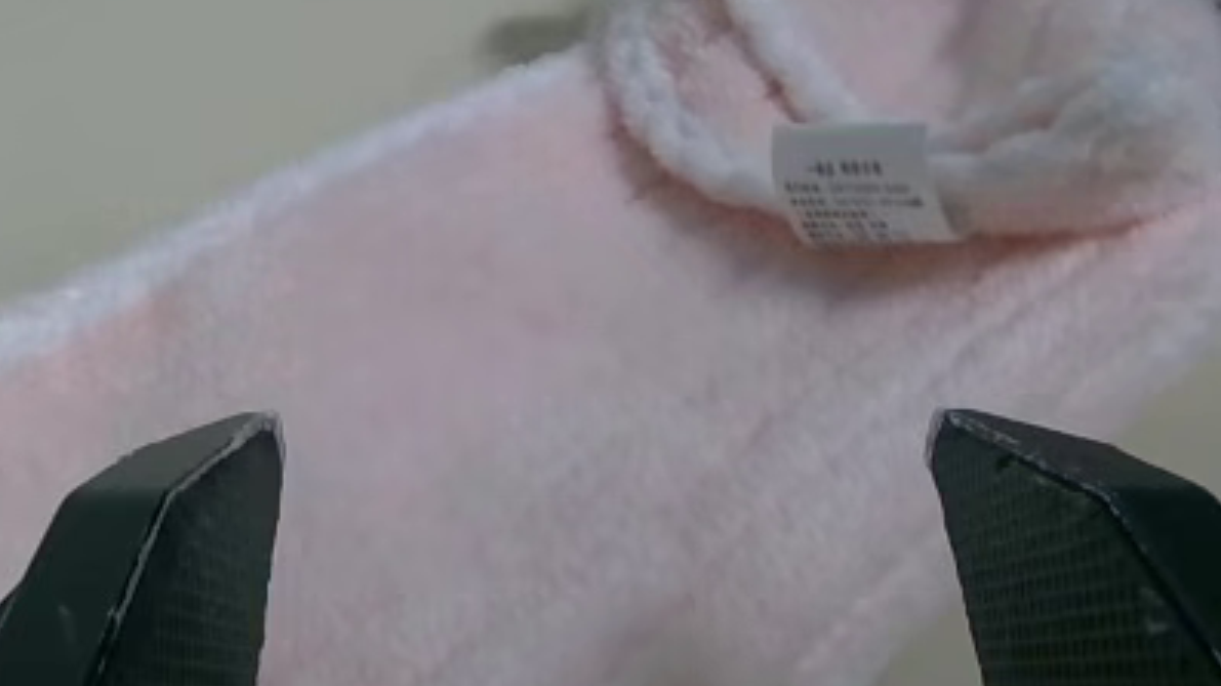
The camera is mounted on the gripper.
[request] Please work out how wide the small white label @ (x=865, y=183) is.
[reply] Looks like 2.2 centimetres.
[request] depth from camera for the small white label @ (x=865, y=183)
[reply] Estimated at 16.4 centimetres.
